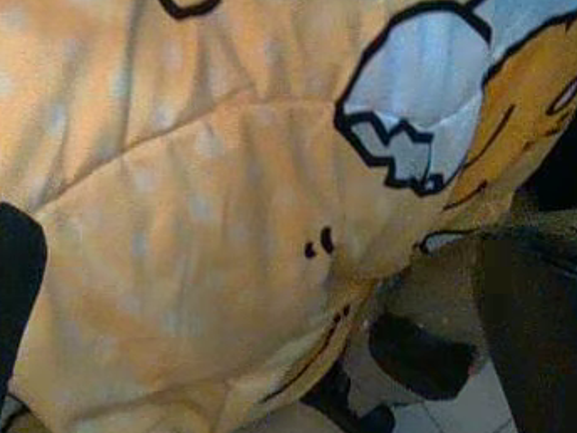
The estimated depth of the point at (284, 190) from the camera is 0.32 metres.
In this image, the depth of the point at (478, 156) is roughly 0.43 metres.
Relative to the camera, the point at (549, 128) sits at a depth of 0.48 metres.
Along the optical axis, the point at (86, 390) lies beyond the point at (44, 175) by 0.04 metres.
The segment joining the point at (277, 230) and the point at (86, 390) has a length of 0.11 metres.
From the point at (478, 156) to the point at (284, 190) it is 0.17 metres.
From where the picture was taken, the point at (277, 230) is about 0.32 metres away.
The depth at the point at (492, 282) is 0.10 metres.
